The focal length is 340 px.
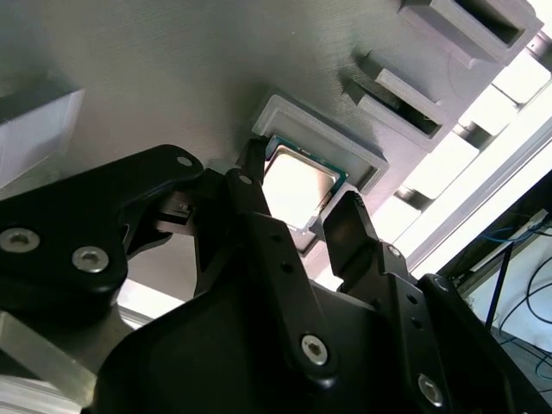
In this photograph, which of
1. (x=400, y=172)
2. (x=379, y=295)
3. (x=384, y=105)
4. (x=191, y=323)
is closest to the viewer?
(x=191, y=323)

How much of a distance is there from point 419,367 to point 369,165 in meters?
0.091

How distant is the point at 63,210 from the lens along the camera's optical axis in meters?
0.074

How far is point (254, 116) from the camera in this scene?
14.5 centimetres

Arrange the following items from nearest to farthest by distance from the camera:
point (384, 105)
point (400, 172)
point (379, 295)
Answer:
point (379, 295) → point (384, 105) → point (400, 172)

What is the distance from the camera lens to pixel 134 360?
0.183 feet

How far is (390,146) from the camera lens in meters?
0.150

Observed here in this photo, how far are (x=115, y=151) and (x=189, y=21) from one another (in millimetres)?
66

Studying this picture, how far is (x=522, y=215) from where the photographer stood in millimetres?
1052

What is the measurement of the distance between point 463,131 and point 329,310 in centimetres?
12.0

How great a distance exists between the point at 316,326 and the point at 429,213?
5.23 inches

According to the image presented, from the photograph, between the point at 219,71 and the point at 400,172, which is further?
the point at 400,172

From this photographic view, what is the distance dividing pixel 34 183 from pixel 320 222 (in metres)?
0.139

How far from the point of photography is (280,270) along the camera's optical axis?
3.10 inches

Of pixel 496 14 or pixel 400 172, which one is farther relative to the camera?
pixel 400 172

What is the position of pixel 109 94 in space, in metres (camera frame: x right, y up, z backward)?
(-0.069, 0.046, -0.141)

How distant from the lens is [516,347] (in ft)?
4.970

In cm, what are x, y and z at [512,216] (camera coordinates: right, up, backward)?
(77.0, -3.8, -109.5)

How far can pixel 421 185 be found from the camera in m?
0.169

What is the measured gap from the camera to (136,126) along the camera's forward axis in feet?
0.484

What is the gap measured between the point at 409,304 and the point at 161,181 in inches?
2.95

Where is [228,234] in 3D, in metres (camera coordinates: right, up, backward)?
(-0.014, -0.008, -0.099)

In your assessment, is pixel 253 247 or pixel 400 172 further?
pixel 400 172
